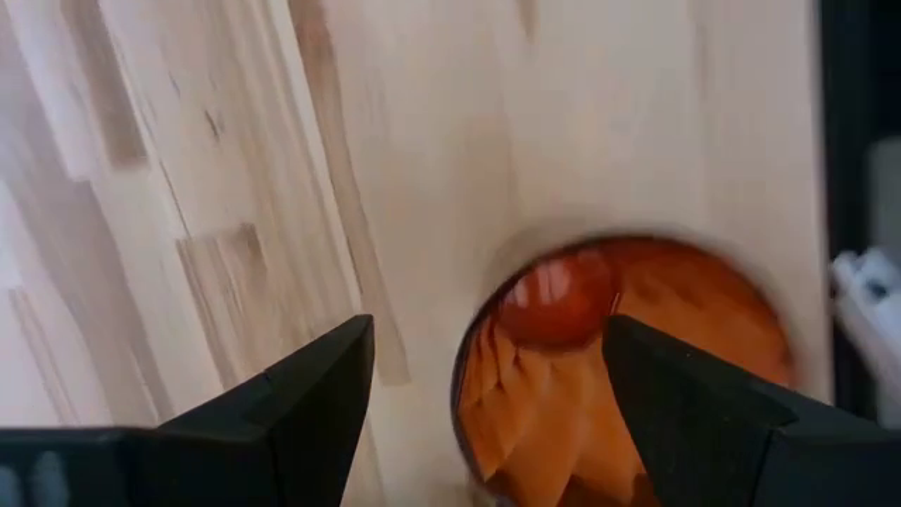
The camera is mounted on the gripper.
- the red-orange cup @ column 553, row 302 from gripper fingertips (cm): 13
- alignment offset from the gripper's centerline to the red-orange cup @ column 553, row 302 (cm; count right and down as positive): (4, 5)
